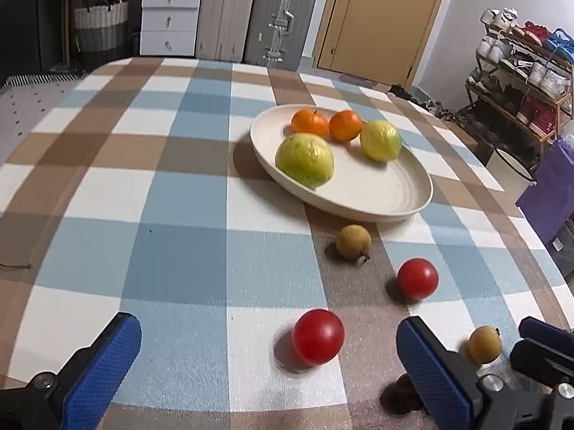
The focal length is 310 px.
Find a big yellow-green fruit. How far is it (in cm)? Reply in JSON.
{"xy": [305, 157], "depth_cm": 23.3}
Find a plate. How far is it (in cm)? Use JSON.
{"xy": [363, 190], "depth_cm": 29.1}
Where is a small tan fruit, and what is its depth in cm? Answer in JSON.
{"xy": [485, 345], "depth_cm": 16.4}
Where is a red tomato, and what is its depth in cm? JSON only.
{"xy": [319, 334], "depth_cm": 14.9}
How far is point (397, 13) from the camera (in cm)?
180.3
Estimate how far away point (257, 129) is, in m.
0.296
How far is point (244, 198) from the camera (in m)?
0.250
